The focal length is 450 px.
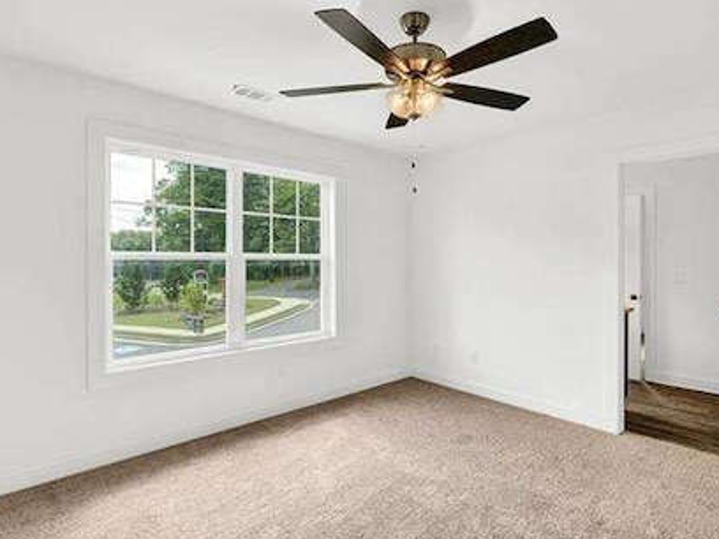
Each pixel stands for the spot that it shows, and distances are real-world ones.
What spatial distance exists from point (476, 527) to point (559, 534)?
0.40m

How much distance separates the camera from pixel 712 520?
2187mm

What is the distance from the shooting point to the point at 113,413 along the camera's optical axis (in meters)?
3.13

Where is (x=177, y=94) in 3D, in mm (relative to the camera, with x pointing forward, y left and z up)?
(3251, 1266, 1237)

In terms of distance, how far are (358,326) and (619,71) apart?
10.2 ft

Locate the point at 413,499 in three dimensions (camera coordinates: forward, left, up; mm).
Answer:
(2546, -314, -1290)

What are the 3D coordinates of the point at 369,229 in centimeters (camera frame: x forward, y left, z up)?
(467, -12, 41)

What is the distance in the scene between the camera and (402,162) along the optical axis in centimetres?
495

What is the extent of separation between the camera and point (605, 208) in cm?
342

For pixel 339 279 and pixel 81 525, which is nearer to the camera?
pixel 81 525

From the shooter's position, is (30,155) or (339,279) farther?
(339,279)

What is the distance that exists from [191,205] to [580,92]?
295 centimetres

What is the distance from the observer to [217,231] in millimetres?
3702

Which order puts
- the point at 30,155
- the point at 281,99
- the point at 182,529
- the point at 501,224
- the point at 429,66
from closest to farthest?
the point at 429,66
the point at 182,529
the point at 30,155
the point at 281,99
the point at 501,224

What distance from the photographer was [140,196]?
3323mm

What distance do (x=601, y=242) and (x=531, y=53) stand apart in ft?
5.62

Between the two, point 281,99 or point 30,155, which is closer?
point 30,155

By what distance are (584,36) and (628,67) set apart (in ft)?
1.88

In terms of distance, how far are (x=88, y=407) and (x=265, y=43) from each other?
2.49 m

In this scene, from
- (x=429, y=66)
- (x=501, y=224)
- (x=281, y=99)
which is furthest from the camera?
(x=501, y=224)

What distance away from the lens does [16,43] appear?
255cm

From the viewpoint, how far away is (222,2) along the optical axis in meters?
2.07

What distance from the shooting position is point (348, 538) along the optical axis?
2.21 metres
